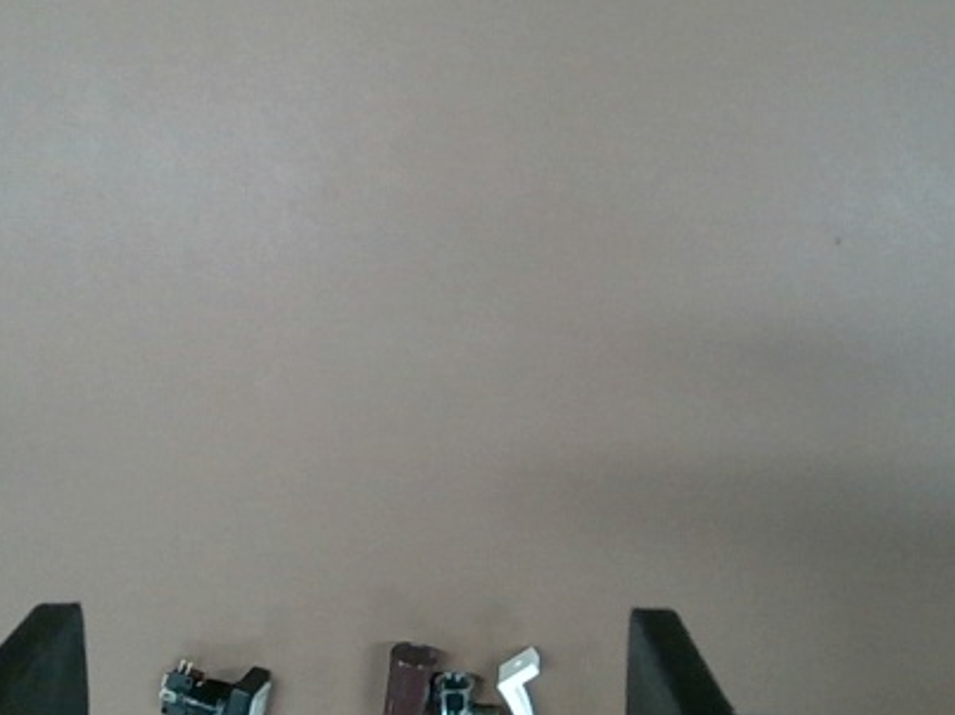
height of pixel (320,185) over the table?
0 millimeters

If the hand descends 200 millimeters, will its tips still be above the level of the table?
Yes

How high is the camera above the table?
555 millimeters

